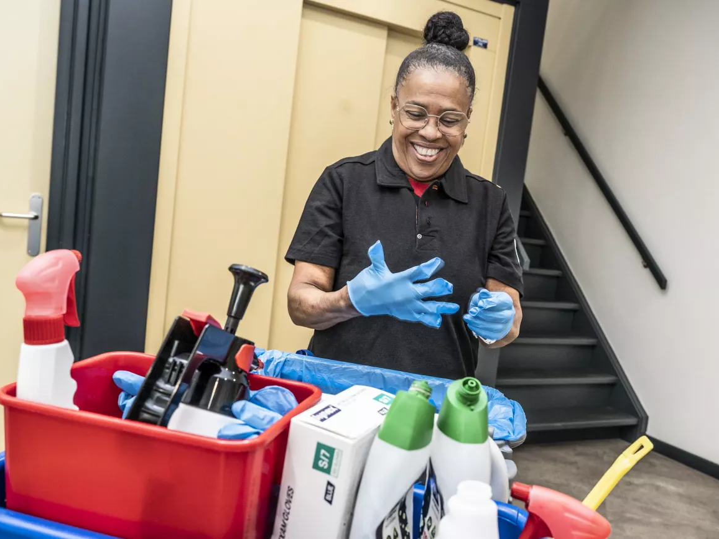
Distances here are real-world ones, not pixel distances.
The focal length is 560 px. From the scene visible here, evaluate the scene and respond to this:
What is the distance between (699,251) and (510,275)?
225 cm

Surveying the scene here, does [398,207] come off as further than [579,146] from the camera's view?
No

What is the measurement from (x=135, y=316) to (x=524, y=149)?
1.90 m

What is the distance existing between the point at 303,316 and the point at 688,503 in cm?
231

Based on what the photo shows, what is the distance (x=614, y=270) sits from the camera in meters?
3.40

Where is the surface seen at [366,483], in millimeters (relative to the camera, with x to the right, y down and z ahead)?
(6, 178, 464)

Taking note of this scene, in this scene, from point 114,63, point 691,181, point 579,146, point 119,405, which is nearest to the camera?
point 119,405

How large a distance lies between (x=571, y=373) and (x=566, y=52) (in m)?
2.24

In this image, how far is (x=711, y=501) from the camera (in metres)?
2.49

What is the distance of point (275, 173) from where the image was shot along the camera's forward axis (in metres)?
2.24

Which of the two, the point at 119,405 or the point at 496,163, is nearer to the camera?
the point at 119,405

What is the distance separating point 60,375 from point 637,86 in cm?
357

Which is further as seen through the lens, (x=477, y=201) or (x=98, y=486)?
(x=477, y=201)

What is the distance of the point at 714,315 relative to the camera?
278 cm

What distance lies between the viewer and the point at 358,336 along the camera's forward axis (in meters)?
1.13

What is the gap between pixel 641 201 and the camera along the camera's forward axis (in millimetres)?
3225

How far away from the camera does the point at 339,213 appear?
1149mm

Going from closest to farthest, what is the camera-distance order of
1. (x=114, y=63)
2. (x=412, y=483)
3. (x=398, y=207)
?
(x=412, y=483) → (x=398, y=207) → (x=114, y=63)

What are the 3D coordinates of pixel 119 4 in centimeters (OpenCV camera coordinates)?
(-82, -91, 192)

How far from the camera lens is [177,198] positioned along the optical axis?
2118 millimetres

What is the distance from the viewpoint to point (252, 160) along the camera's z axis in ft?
7.21

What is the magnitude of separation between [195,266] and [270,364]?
149cm

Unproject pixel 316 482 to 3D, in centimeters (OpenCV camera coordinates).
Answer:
(-4, 18, 48)
